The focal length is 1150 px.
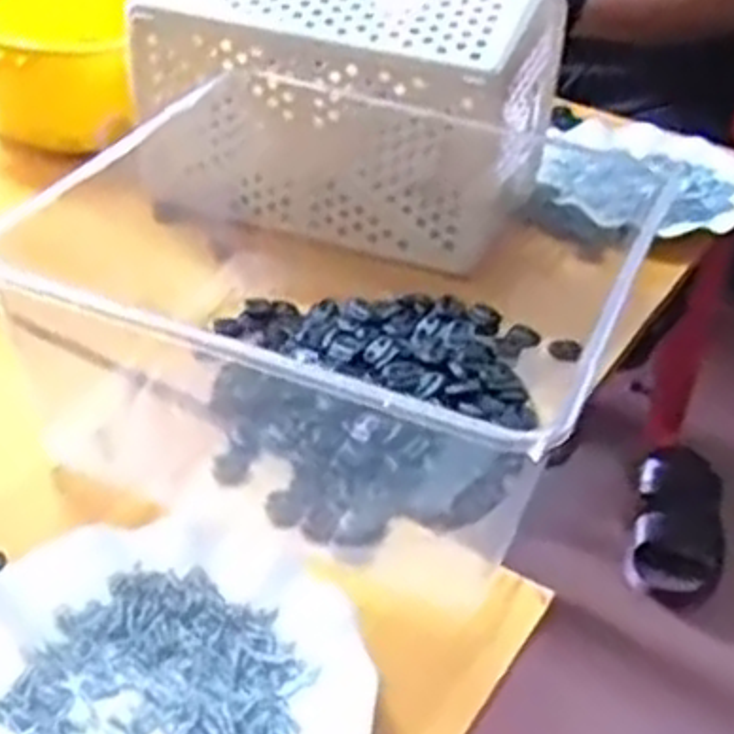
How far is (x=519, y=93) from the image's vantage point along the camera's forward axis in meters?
0.814

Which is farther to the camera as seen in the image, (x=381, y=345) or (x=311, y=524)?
(x=381, y=345)

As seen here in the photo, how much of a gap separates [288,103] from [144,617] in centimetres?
38.8

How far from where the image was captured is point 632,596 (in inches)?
51.78

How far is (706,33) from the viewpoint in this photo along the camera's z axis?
1329 mm

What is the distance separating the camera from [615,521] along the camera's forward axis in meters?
1.501

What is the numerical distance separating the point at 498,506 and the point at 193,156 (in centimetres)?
37.2

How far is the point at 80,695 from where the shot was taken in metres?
0.515

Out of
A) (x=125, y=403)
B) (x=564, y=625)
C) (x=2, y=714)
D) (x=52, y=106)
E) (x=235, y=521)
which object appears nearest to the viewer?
(x=2, y=714)

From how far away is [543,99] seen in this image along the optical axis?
0.849 metres

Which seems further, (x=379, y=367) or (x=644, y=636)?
(x=644, y=636)

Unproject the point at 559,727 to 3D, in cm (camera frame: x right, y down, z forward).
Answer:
(18.9, 35.6, 116.9)

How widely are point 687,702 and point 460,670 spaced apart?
29.09 inches

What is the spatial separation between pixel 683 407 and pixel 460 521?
43.26 inches

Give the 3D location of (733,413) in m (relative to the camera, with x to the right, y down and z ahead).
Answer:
(0.523, 0.065, 1.692)

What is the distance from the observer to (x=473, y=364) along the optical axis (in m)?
0.729

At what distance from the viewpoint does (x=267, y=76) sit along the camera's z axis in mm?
778

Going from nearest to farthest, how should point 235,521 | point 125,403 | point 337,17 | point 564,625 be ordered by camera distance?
point 235,521, point 125,403, point 337,17, point 564,625

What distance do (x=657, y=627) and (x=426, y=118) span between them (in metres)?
0.740

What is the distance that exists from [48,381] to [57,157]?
0.946 feet

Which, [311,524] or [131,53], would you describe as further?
[131,53]

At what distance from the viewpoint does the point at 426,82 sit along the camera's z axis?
2.432 ft

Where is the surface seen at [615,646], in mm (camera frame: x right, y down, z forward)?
(264, 297, 1261)
